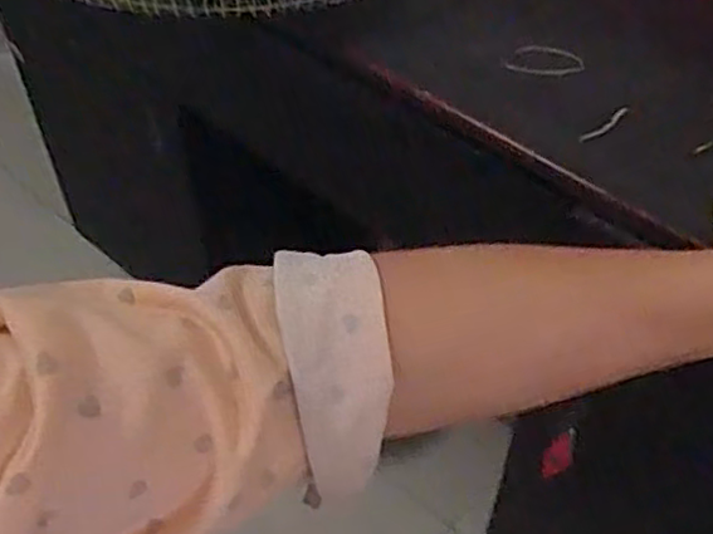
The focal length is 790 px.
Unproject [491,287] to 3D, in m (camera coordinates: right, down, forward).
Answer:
(0.052, 0.008, 0.300)

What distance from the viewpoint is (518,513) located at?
92.1cm

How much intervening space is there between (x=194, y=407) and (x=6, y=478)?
58 mm

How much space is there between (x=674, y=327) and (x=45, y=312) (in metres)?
0.212

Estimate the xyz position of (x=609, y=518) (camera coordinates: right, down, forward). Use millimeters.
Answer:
(293, 290, 889)

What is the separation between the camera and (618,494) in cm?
87.7

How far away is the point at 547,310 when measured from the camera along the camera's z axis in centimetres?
28.9

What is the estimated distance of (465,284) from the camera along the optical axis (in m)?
0.303

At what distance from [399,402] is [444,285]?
0.049 meters

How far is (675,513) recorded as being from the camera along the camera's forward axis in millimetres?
858

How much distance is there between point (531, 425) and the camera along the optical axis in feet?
2.922

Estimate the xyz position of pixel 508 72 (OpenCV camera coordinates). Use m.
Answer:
(0.123, -0.156, 0.621)

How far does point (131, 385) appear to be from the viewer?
0.830 feet

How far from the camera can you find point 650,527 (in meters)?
0.876

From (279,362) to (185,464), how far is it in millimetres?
45

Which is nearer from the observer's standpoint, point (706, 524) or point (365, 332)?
point (365, 332)

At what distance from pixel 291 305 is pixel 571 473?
27.50 inches

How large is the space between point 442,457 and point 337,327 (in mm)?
1001

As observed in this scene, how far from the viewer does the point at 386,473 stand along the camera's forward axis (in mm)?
1251
